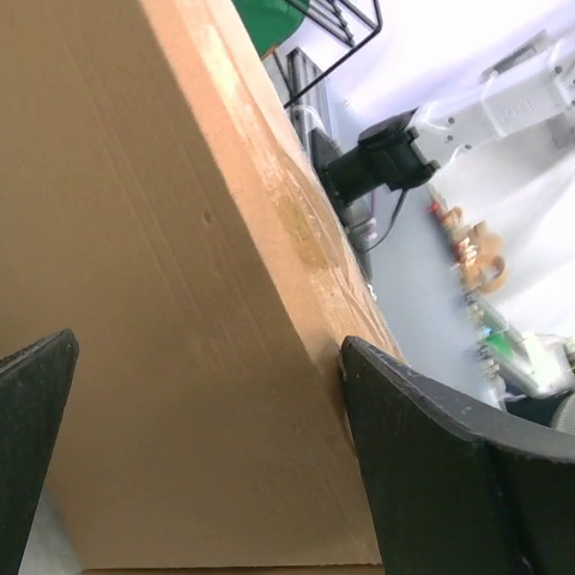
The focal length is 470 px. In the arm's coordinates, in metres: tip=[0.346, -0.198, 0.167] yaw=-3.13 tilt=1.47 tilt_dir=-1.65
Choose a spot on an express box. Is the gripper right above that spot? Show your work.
Express box: pixel (164, 241)
Spot straight below the gripper: (22, 437)
Gap right in the image: about -0.018 m (measured in the arm's xy plane; from this camera angle, the point appears right of the landing spot)
Gap up in the image: about 0.033 m
Image right, in the arm's axes = (cos(yaw), sin(yaw)) = (cos(-3.13), sin(-3.13)) = (-1.000, -0.012)
Image up, in the arm's axes = (-sin(yaw), cos(yaw)) = (0.012, -1.000)
Move = gap right * image right + gap up * image up = -0.018 * (-1.000, -0.012) + 0.033 * (0.012, -1.000) = (0.018, -0.033) m
Goal = tip + move = (0.346, -0.198) + (0.018, -0.033) = (0.364, -0.231) m
Length of the move = sqrt(0.018^2 + (-0.033)^2) = 0.038 m
Lined up (within 0.02 m)? 0.038 >= 0.02, so no
